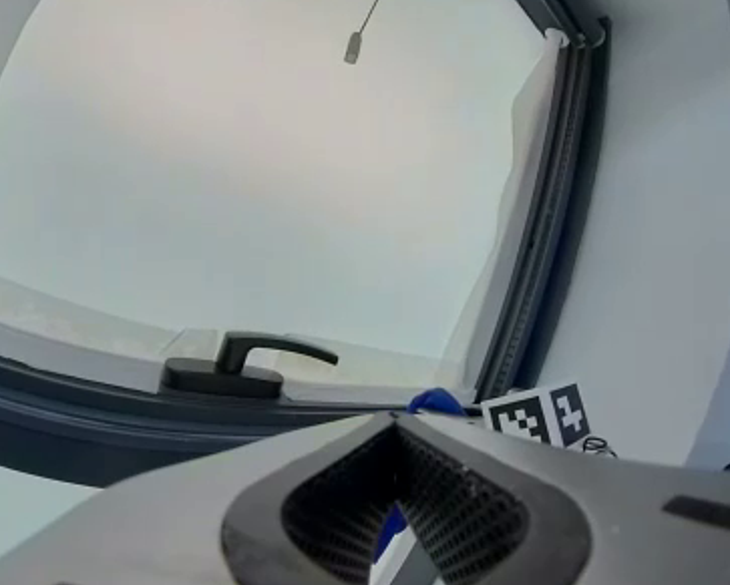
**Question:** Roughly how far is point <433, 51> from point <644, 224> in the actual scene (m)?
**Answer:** 0.406 meters.

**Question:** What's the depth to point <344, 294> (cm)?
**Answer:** 36.0 centimeters.

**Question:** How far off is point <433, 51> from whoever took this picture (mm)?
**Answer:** 325 millimeters.

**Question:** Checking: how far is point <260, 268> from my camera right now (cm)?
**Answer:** 30.6 centimeters.

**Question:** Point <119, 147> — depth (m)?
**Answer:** 0.214 meters.

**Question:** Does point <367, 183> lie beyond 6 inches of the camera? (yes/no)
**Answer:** Yes.

